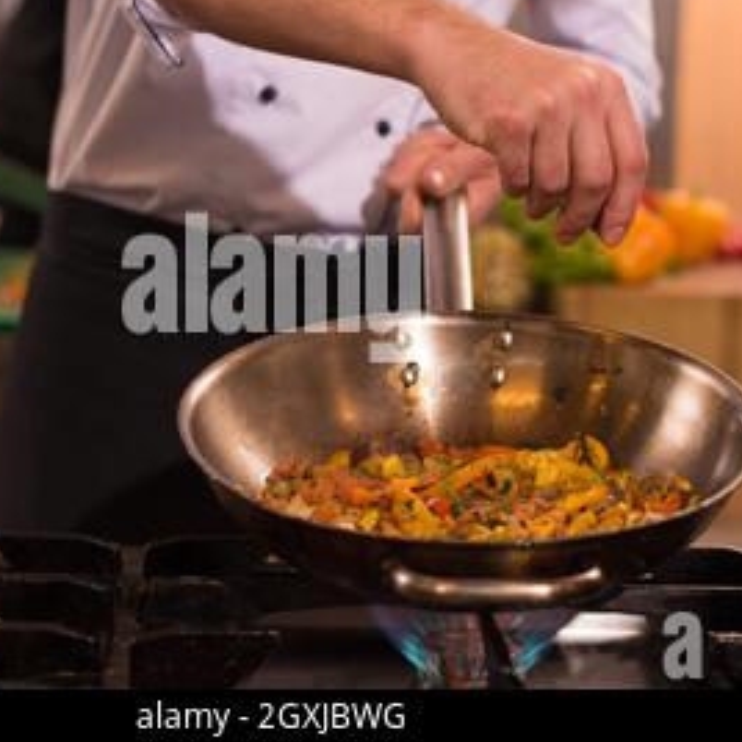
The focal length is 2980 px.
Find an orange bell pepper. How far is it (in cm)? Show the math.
Position in the image: (643, 250)
Edges: (624, 283), (660, 217)
Apparent size = sqrt((660 - 624)^2 + (283 - 217)^2) = 75 px
Actual size: about 7.3 cm
Depth = focal length * actual size / apparent size = 2980 * 7.3 / 75 = 290.1 cm
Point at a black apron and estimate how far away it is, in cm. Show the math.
Position in the image: (103, 391)
Edges: (103, 535), (106, 206)
Apparent size = sqrt((106 - 103)^2 + (535 - 206)^2) = 329 px
Actual size: about 22.4 cm
Depth = focal length * actual size / apparent size = 2980 * 22.4 / 329 = 202.9 cm
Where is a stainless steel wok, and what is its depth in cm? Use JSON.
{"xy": [469, 413], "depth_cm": 170.2}
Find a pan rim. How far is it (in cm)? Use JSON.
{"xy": [466, 322], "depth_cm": 168.4}
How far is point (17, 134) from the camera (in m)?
2.840
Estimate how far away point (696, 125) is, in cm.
313.2
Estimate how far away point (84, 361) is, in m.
2.030
